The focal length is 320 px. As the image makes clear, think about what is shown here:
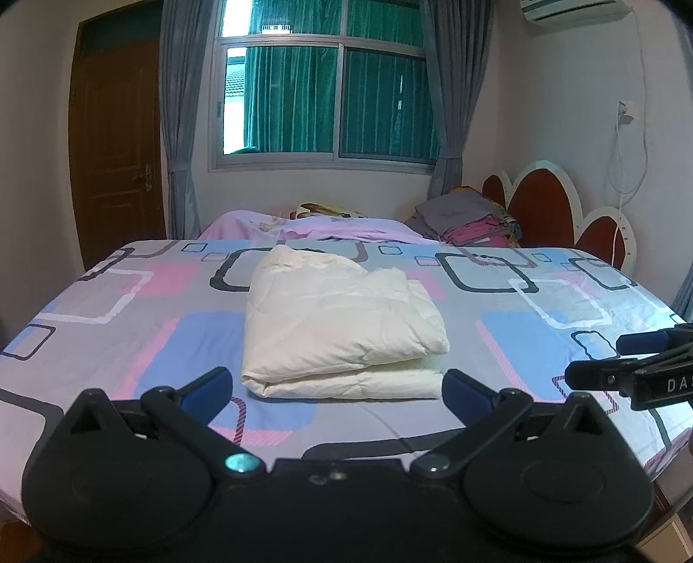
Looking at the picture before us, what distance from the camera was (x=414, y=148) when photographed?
2145mm

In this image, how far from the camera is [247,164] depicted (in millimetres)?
2018

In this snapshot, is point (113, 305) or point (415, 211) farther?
point (415, 211)

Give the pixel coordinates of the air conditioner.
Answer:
(568, 10)

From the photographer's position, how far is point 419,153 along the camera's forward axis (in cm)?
216.3

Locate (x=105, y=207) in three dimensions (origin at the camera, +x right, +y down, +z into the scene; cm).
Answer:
(-177.1, -66.4, 191.7)

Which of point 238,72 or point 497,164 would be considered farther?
point 497,164

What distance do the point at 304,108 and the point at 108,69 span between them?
1550mm

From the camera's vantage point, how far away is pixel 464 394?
4.49 inches

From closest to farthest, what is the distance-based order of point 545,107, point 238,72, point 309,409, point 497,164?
point 309,409 < point 545,107 < point 238,72 < point 497,164

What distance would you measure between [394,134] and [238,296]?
6.415 ft

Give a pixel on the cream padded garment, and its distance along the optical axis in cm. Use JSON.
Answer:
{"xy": [341, 320], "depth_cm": 40.0}

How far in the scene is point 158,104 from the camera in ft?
5.336

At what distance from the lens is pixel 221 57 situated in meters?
1.647

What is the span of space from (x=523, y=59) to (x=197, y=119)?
7.439ft

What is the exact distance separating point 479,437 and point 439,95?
7.785 feet

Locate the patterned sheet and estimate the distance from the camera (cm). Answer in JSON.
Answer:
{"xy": [129, 328], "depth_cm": 46.7}

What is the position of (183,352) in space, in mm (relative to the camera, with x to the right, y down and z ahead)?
(-235, 85, 441)

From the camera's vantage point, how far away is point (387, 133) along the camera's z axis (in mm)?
2081

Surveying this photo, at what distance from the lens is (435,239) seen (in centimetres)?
177.2
